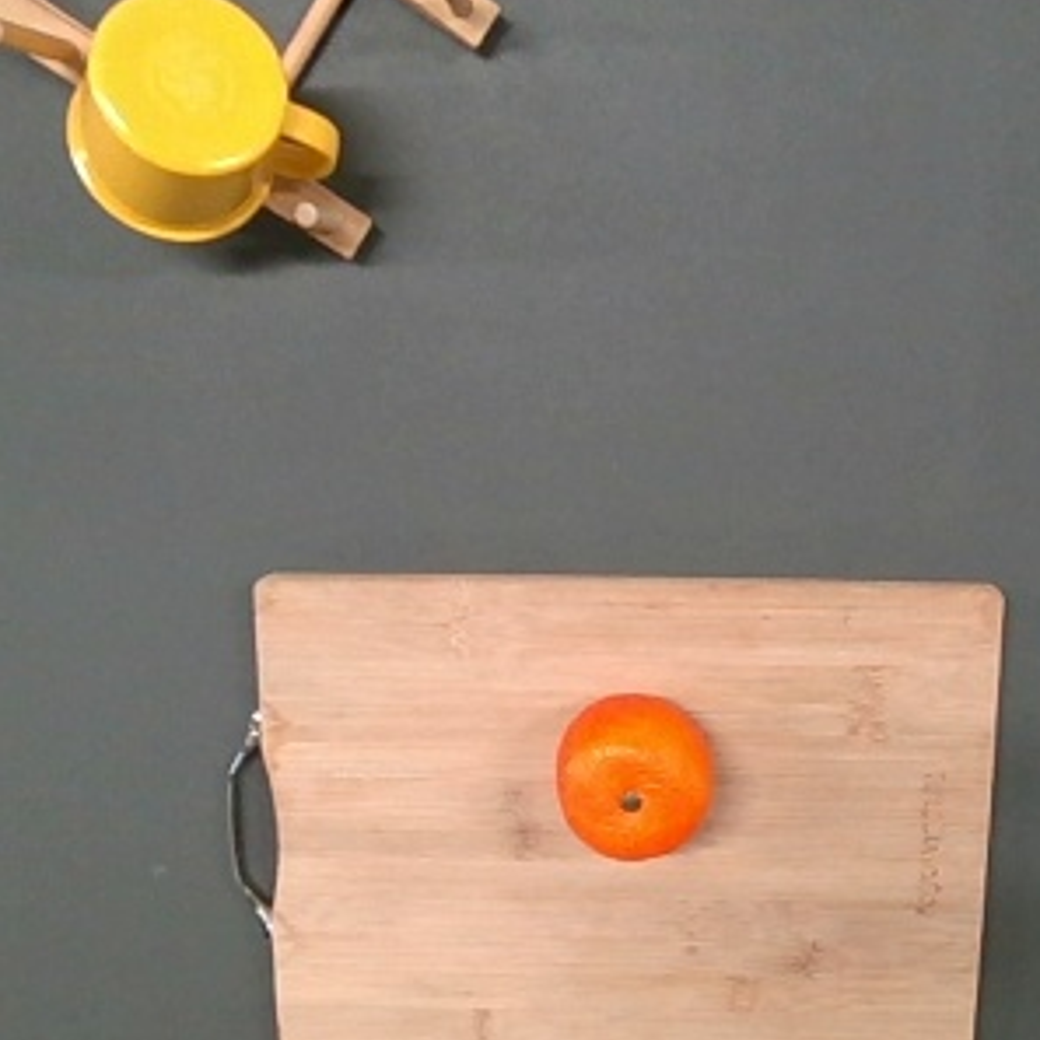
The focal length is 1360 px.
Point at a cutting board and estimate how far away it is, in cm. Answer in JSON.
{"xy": [449, 936], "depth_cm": 63.5}
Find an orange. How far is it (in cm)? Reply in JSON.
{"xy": [632, 758], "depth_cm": 55.4}
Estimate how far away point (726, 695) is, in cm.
60.7
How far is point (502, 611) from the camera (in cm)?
60.2
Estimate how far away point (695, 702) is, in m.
0.608
